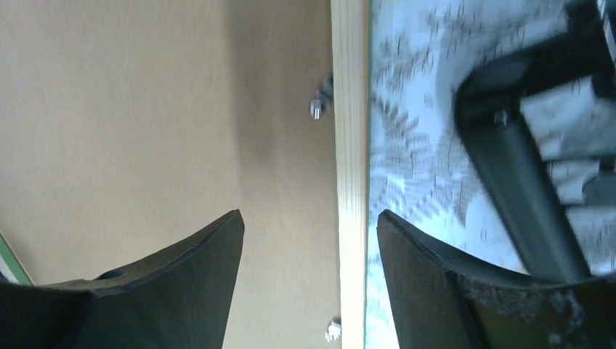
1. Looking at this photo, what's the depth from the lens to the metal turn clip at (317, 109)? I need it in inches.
approximately 6.3 inches
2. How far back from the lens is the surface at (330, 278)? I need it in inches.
approximately 8.2 inches
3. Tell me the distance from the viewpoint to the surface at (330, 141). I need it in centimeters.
approximately 16.6 centimeters
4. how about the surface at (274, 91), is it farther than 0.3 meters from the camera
no
